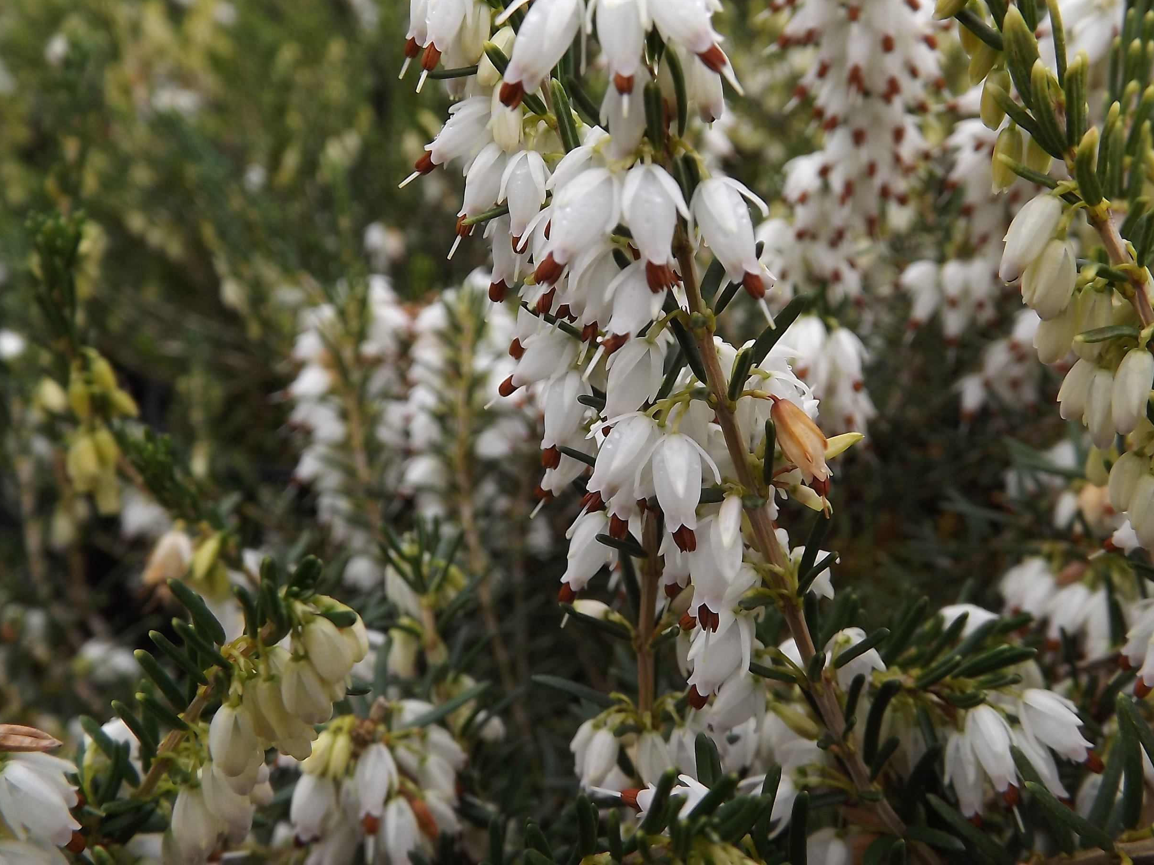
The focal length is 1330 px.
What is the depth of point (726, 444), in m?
0.073
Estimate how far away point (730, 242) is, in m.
0.066
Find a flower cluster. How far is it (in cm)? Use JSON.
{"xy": [854, 90], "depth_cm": 11.4}
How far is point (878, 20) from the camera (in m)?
0.110
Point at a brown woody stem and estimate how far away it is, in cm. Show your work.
Pixel: (775, 552)
Edge pixels: (679, 227), (920, 853)
Size in pixels = √((920 - 679)² + (853 - 227)²) = 671 px
Physical size ≈ 3.7 cm
Depth = focal length · physical size / size in pixels = 1330 · 3.7 / 671 = 7.3 cm
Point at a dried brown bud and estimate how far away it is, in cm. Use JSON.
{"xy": [11, 738], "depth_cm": 7.5}
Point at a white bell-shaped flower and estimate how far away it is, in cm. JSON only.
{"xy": [681, 7], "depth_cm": 6.5}
